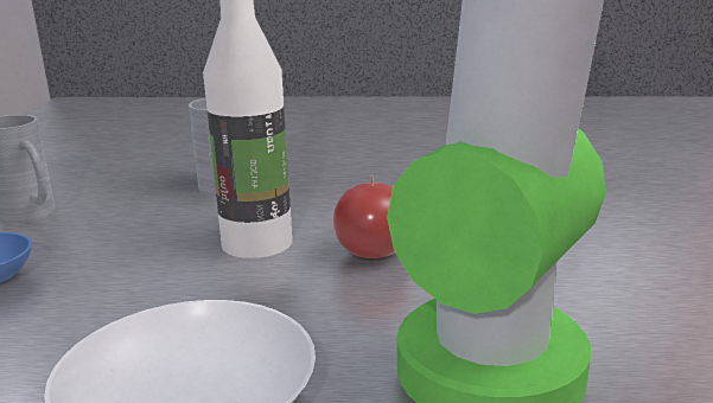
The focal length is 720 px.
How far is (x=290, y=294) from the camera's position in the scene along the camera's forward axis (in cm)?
66.8

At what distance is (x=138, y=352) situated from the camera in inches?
21.92

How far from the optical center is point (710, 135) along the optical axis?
1117 millimetres

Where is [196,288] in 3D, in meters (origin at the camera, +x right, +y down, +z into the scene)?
(-0.152, 0.083, 0.684)

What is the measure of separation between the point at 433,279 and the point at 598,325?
0.691ft

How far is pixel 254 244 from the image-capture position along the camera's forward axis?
738 mm

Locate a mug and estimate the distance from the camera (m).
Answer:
(16,167), 0.826 m

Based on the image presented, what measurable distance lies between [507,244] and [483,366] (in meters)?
0.108

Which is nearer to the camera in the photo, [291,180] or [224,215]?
[224,215]

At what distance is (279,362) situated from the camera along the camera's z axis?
1.771 ft

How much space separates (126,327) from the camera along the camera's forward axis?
562mm

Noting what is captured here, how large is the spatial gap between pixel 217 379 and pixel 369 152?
1.924 ft

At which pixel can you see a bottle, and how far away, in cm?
(246, 121), 69.1 cm

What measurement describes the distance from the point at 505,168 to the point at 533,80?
0.176 feet

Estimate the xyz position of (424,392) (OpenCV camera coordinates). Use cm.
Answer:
(4.7, 13.4, 49.5)

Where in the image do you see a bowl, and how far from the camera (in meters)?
(180, 378), 0.542 meters

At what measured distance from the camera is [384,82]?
1.396 m

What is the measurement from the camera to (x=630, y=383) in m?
0.526
